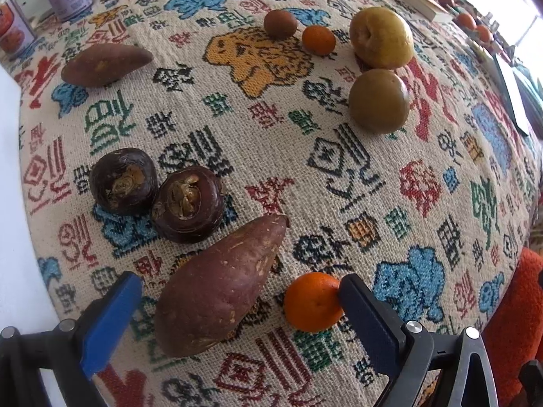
in this photo, which way does the brown sweet potato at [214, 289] have to slide to end up at the small orange at [311, 305]: right or left?
1. right
2. left
1

Is the brown sweet potato too wide to grasp if the fingers open to 2.4 centimetres?
1. No
2. Yes
2

